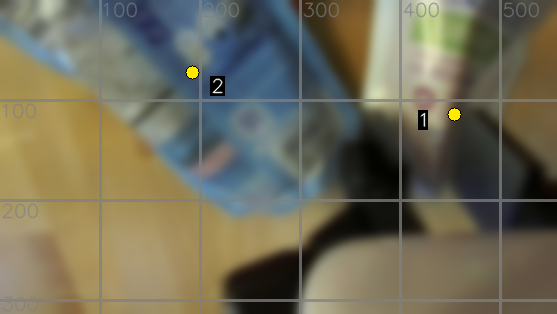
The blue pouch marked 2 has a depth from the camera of 5.4 inches.
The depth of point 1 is 5.9 inches.
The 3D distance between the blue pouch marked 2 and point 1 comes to 3.5 inches.
